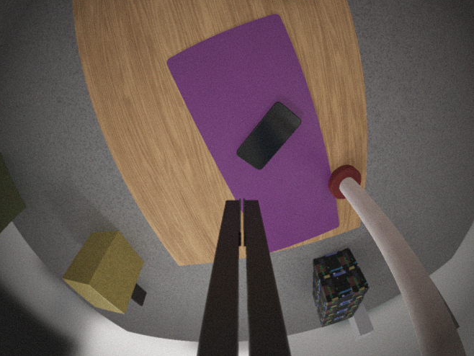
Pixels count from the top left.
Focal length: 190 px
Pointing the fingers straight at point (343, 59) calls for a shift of 8.4 inches to the right and 4.8 inches up.
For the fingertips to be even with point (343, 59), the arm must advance 12.0 inches.
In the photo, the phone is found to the right of the gripper.
